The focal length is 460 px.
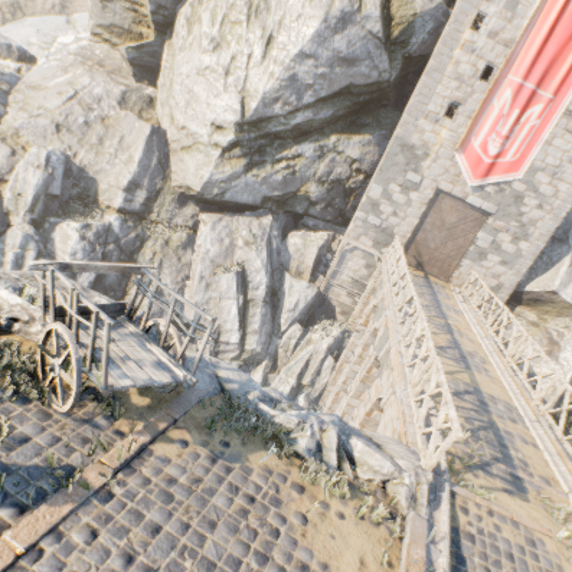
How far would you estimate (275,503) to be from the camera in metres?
6.10

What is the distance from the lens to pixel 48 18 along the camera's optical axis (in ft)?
123

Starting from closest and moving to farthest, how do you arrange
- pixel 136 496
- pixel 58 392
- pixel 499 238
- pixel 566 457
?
1. pixel 136 496
2. pixel 58 392
3. pixel 566 457
4. pixel 499 238

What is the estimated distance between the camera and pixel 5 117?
2520cm

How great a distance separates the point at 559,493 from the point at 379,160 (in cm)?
1964

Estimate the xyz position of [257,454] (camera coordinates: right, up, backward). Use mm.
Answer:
(-453, -2634, -6868)

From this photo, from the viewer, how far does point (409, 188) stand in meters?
24.3

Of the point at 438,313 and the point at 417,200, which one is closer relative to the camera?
the point at 438,313

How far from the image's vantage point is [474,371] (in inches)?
562

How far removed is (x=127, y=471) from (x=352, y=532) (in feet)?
10.6

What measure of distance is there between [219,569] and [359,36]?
24166 millimetres

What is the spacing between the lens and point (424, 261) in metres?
25.3

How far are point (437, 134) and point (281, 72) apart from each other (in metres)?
7.93

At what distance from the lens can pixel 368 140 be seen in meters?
25.4

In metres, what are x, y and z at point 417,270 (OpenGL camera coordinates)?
(6.88, 0.68, -25.15)

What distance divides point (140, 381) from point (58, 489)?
160 centimetres

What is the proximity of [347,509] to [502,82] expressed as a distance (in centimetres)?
2177

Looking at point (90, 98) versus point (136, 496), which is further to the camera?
point (90, 98)

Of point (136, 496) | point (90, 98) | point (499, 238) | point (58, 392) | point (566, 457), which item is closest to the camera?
point (136, 496)

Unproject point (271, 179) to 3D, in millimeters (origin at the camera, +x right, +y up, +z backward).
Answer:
(-829, 5436, -25168)

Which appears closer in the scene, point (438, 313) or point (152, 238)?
point (438, 313)

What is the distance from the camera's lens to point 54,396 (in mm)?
6121

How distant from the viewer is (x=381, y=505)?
661cm
